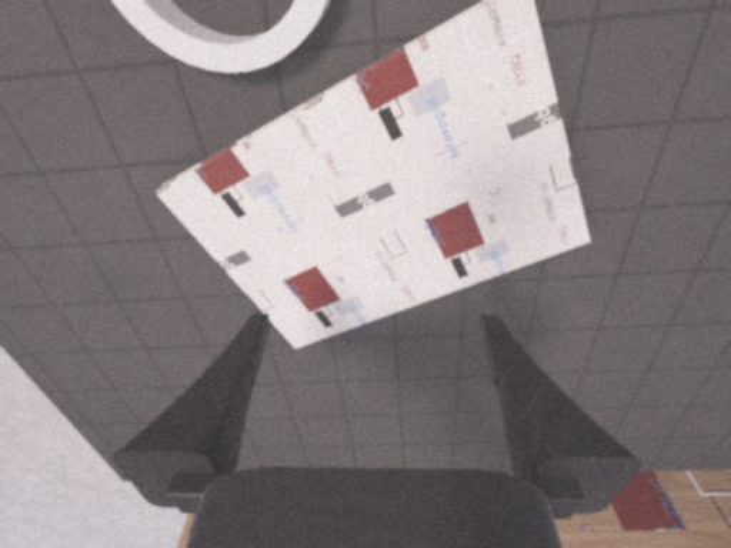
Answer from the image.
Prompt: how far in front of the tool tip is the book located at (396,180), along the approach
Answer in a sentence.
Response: Depth-wise, along the approach, the book located at (396,180) lies in front of the fingers by 0.084m.

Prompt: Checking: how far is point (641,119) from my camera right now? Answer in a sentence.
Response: The estimated depth of point (641,119) from the camera is 0.209m.

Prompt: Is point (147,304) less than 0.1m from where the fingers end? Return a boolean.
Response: False

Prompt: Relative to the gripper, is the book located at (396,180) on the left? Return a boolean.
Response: False

